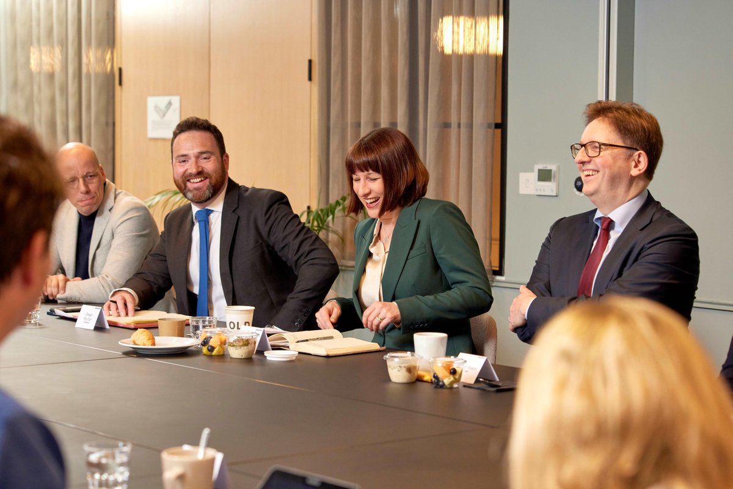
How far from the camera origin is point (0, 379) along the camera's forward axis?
2201 mm

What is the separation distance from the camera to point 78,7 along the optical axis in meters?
6.85

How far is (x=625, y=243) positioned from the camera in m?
2.76

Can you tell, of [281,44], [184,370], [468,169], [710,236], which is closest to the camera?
[184,370]

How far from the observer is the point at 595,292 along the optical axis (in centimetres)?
281

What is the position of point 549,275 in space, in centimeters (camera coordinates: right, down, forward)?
(67, 11, 305)

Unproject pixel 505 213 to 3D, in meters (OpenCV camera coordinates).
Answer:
(0.79, -0.18, 4.78)

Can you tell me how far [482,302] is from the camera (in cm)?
303

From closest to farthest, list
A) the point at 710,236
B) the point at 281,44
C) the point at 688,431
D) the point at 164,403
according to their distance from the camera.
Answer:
the point at 688,431 < the point at 164,403 < the point at 710,236 < the point at 281,44

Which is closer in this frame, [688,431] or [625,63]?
[688,431]

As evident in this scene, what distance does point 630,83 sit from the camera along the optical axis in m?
4.27

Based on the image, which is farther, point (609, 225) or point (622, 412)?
point (609, 225)

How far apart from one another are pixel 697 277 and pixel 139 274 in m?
2.44

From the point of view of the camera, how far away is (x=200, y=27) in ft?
20.6

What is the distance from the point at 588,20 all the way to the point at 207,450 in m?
3.73

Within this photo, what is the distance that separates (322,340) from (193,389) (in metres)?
0.75

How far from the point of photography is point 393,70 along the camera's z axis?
519cm

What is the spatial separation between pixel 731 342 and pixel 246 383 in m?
1.27

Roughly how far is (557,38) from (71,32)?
4235mm

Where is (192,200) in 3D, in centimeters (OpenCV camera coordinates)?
(-82, -21, 393)

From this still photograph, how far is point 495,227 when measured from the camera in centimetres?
489

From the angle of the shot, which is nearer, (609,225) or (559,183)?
(609,225)

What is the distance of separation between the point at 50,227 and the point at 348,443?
92 centimetres
